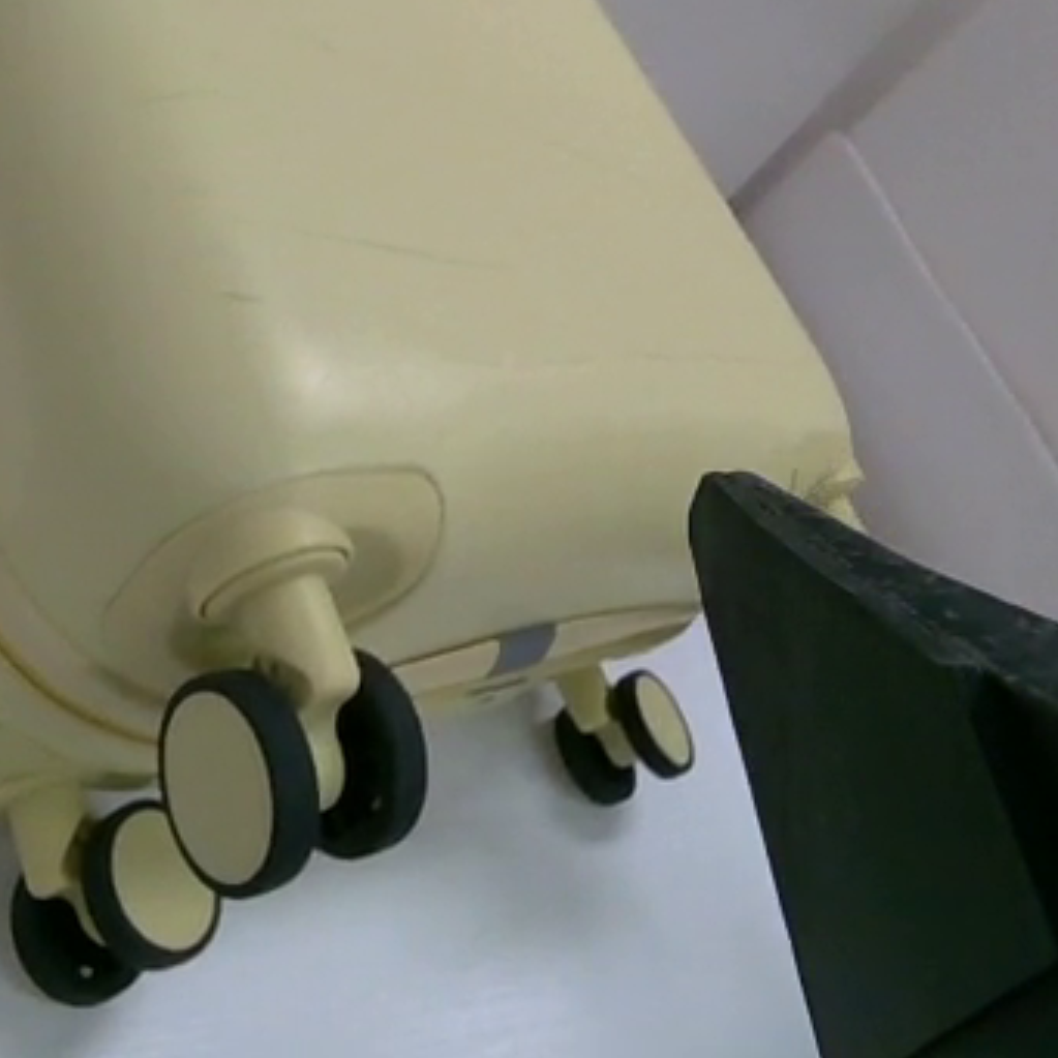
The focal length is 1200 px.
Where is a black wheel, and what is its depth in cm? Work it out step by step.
Location: (386, 764)
Edge pixels: (365, 858), (393, 674)
Apparent size = sqrt((393 - 365)^2 + (858 - 674)^2) = 186 px
Real size: about 4.6 cm
Depth = focal length * real size / apparent size = 1200 * 4.6 / 186 = 29.7 cm
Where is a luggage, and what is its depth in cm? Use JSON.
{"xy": [255, 218], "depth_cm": 34.2}
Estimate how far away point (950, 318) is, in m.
0.972
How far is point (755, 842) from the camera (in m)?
0.652
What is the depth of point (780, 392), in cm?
46.7
